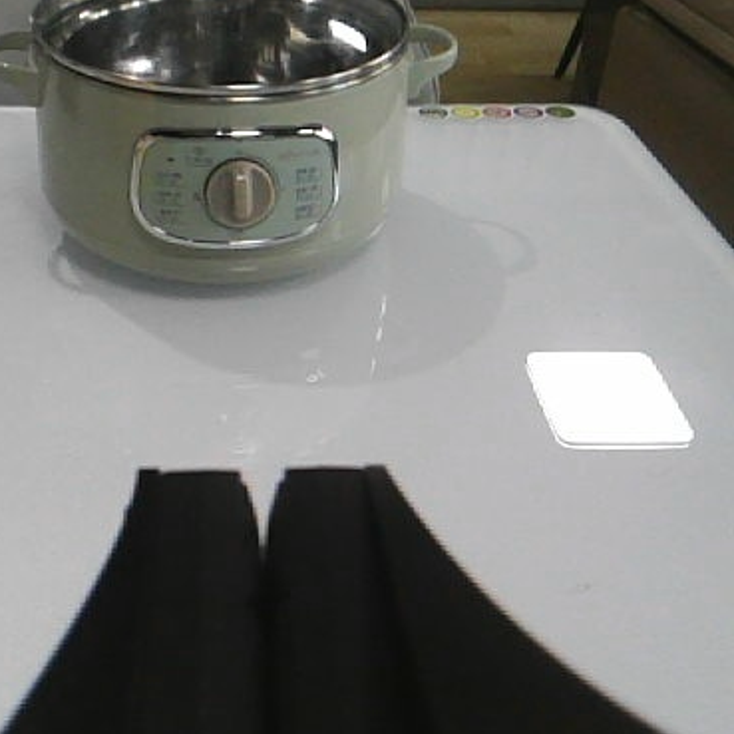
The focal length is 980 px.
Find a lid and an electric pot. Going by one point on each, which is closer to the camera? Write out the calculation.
Lid: pixel (225, 22), depth ~ 58.6 cm
Electric pot: pixel (221, 96), depth ~ 53.1 cm
Depths: 53.1 < 58.6
Closer to the camera: electric pot
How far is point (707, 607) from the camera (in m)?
0.432
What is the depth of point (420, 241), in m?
0.680
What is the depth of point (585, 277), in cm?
64.8
